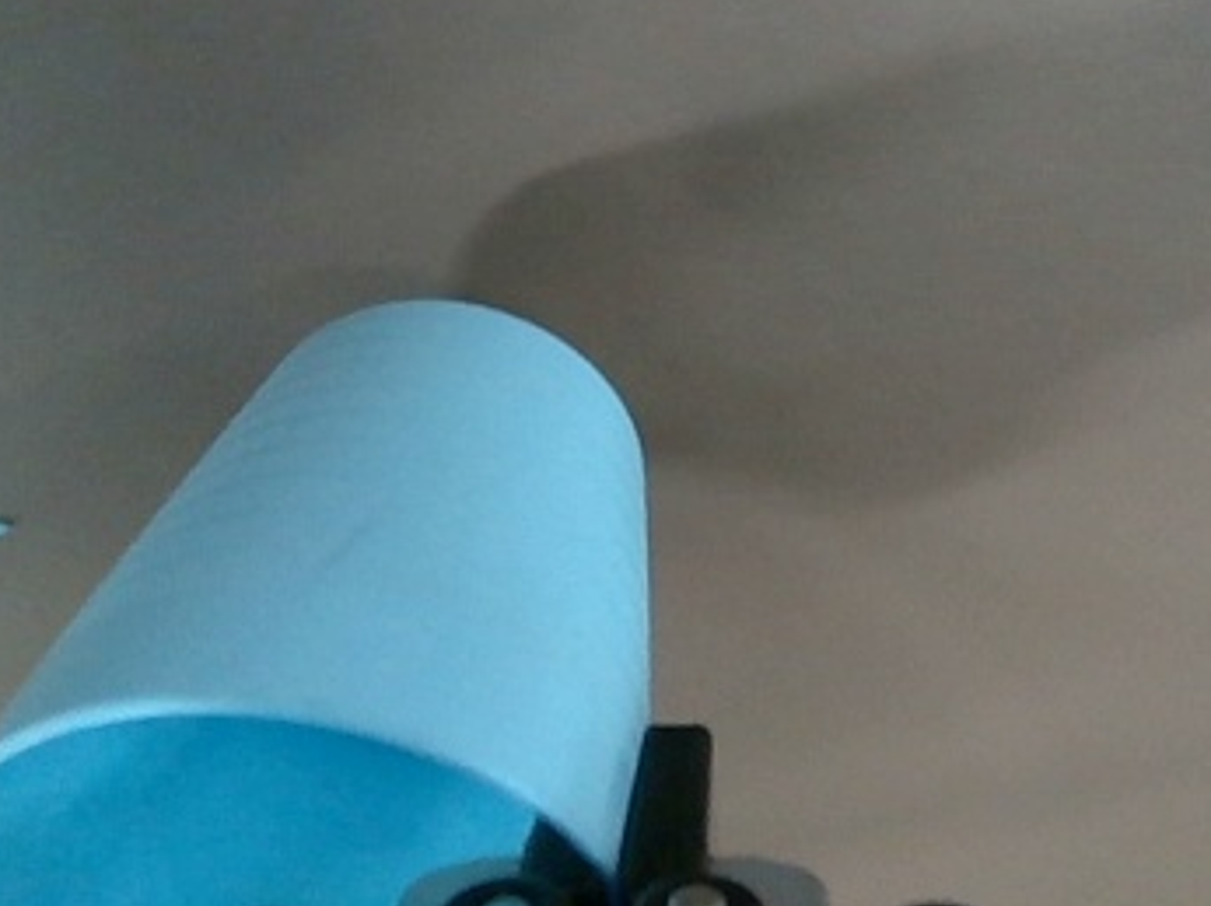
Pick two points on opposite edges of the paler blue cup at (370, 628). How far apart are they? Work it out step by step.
Real span ≈ 7.3 cm
Opposite edges: (16, 701), (644, 573)
Span in pixels = sqrt((644 - 16)^2 + (701 - 573)^2) = 641 px
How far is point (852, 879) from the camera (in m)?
0.303
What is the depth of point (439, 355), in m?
0.183
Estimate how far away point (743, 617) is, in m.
0.264
